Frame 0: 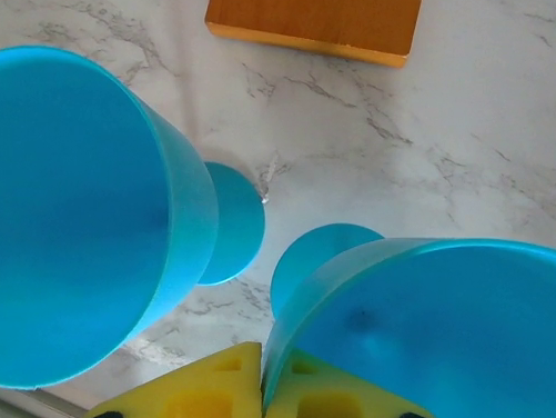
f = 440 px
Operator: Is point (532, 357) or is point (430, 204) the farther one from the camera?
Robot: I think point (430, 204).
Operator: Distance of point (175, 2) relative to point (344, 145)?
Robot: About 14.4 centimetres apart.
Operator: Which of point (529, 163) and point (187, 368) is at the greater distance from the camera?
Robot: My answer is point (529, 163).
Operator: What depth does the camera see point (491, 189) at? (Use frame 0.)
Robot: The depth is 25.1 centimetres.
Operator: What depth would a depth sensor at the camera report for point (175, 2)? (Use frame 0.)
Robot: 27.9 centimetres, roughly.
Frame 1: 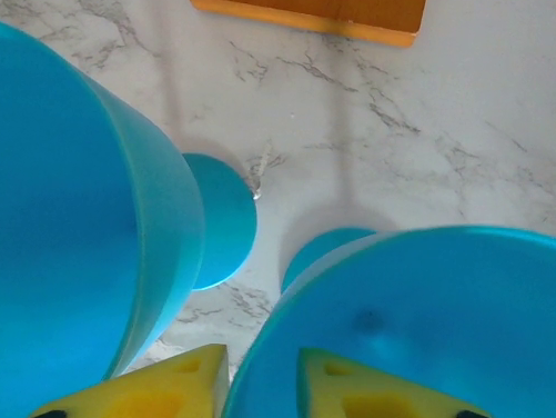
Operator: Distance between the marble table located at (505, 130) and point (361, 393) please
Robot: The distance is about 20.0 centimetres.
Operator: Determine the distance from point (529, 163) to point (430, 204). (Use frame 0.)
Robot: 6.0 centimetres
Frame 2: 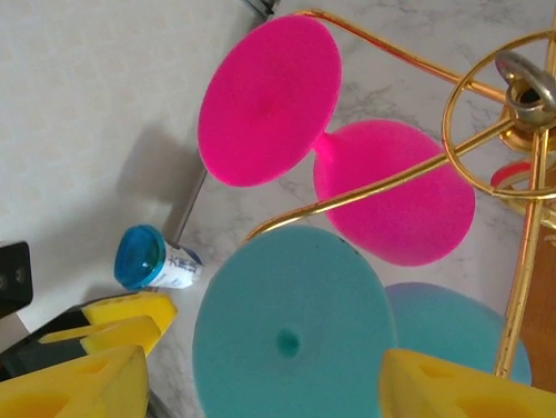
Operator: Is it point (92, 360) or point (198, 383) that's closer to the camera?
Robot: That's point (92, 360).
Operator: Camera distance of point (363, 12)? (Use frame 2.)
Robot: 64.0 centimetres.
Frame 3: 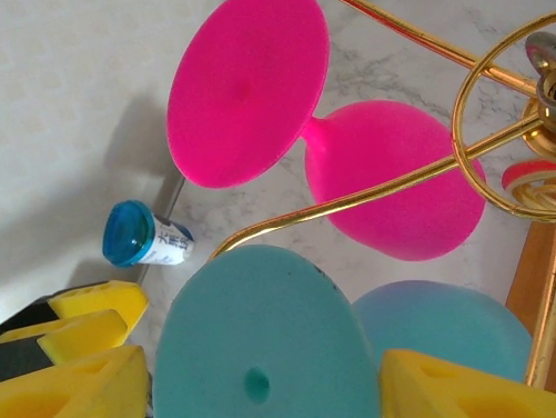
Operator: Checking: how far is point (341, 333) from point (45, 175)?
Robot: Straight line: 64.9 centimetres.
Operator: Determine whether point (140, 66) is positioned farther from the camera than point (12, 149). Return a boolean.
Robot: True
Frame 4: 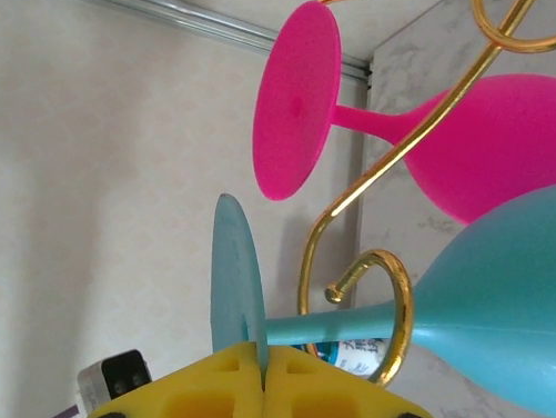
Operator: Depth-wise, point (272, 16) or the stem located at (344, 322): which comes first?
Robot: the stem located at (344, 322)
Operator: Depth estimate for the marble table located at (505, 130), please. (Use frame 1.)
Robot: Maybe 22.8 centimetres.
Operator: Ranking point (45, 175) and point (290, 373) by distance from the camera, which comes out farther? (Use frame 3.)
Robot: Point (45, 175), I'd say.
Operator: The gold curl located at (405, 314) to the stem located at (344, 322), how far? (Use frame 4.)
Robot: I get 2.3 centimetres.
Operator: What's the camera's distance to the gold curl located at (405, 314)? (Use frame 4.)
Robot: It's roughly 10.1 centimetres from the lens.
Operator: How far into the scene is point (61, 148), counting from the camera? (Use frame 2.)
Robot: About 64.7 centimetres from the camera.
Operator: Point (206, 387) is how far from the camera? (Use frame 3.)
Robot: Estimated at 12.2 centimetres.
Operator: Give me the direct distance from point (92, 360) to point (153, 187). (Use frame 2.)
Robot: Estimated: 72.3 centimetres.
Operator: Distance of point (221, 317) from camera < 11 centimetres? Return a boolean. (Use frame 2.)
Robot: False
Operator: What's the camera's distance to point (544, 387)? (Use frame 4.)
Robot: Looks like 11.8 centimetres.
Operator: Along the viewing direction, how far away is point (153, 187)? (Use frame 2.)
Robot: Estimated at 77.8 centimetres.
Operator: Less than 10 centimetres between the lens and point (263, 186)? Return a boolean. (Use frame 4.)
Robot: False
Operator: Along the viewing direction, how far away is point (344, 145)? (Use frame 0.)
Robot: 26.2 centimetres.
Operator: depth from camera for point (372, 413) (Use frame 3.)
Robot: About 9.5 centimetres.
